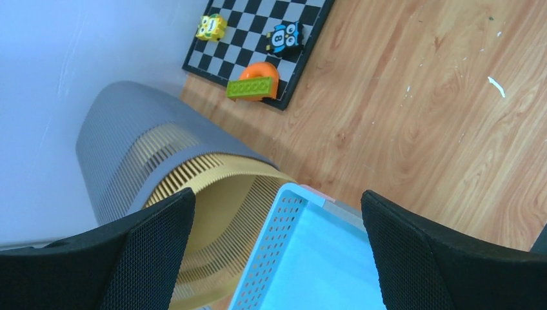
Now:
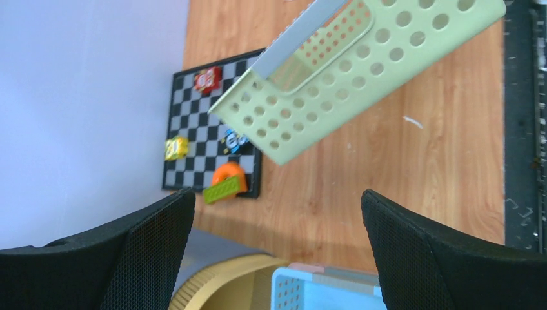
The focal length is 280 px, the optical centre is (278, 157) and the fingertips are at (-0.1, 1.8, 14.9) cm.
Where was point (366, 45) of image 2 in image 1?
out of view
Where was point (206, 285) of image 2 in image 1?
[213, 169]
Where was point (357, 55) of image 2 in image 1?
out of view
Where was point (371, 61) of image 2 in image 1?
out of view
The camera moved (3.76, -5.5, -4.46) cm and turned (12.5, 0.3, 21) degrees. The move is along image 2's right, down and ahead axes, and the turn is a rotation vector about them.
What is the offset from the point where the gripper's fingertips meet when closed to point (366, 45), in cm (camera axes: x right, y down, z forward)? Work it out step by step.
In image 1: out of view, so can't triangulate
Depth ≈ 18.1 cm
Right of the camera = (x - centre x) · depth / focal length = (366 - 278) · 18.1 / 280 = 5.7 cm
Down from the camera = (y - centre y) · depth / focal length = (45 - 157) · 18.1 / 280 = -7.2 cm
Offset = (right, down, depth) - fingertips = (5.7, -7.2, 18.1) - (-0.1, 1.8, 14.9) = (5.8, -9.0, 3.2) cm
If I closed now, would that point be between the fingertips? no
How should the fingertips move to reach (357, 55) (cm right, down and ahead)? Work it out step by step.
In image 1: out of view, so can't triangulate
Depth ≈ 18.5 cm
Right of the camera = (x - centre x) · depth / focal length = (357 - 278) · 18.5 / 280 = 5.2 cm
Down from the camera = (y - centre y) · depth / focal length = (55 - 157) · 18.5 / 280 = -6.7 cm
Offset = (right, down, depth) - fingertips = (5.2, -6.7, 18.5) - (-0.1, 1.8, 14.9) = (5.3, -8.5, 3.6) cm
If I closed now, would that point be between the fingertips? no
